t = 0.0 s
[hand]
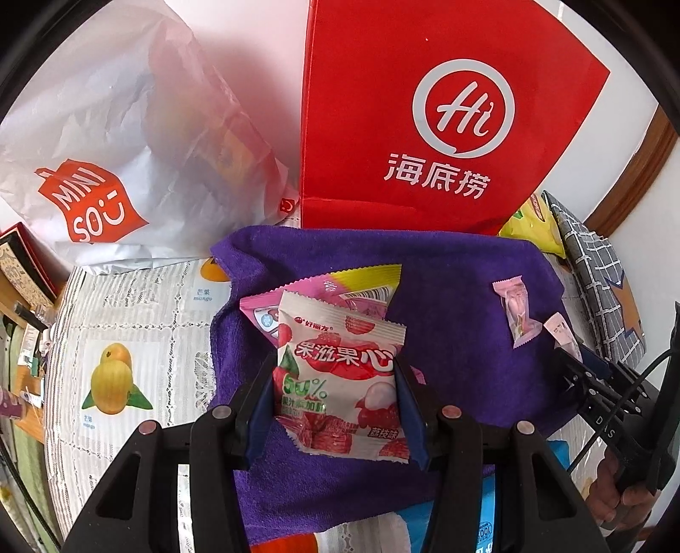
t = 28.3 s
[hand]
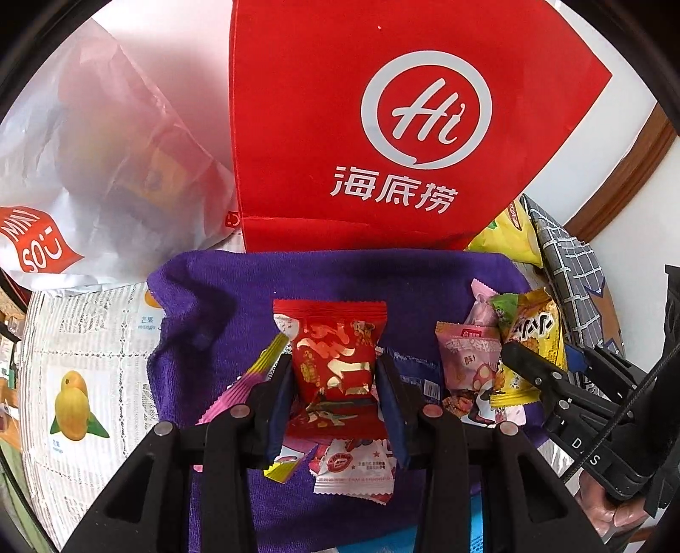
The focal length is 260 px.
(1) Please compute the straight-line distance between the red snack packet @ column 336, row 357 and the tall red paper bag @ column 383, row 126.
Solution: 12.8 cm
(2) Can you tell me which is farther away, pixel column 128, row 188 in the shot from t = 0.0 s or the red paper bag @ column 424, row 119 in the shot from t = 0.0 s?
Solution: the red paper bag @ column 424, row 119 in the shot from t = 0.0 s
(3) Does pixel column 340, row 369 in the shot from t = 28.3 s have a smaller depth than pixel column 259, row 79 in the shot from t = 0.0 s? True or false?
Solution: true
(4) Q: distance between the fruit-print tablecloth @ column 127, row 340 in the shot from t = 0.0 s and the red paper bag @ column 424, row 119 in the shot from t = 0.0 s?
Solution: 29.7 cm
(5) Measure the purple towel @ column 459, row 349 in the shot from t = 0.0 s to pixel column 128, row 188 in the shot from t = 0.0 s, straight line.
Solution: 28.3 cm
